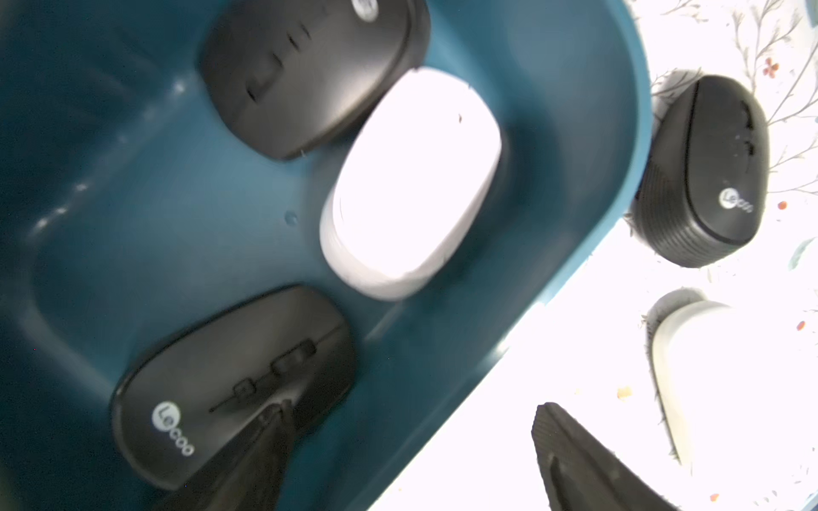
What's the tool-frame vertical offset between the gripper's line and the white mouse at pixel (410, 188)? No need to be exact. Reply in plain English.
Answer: Measured in the wrist cam image, the white mouse at pixel (410, 188)'s vertical distance from the end effector's aim line is 6cm up.
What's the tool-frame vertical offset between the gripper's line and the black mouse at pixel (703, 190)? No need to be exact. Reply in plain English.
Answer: Measured in the wrist cam image, the black mouse at pixel (703, 190)'s vertical distance from the end effector's aim line is 5cm up.
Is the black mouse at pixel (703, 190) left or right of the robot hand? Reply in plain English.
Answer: Aligning the TCP with the black mouse at pixel (703, 190) requires a shift to the right.
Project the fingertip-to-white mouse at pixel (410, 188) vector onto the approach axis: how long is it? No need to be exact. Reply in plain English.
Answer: Counting only the direction the gripper points, the white mouse at pixel (410, 188) is ahead of the jaw tips by 5cm.
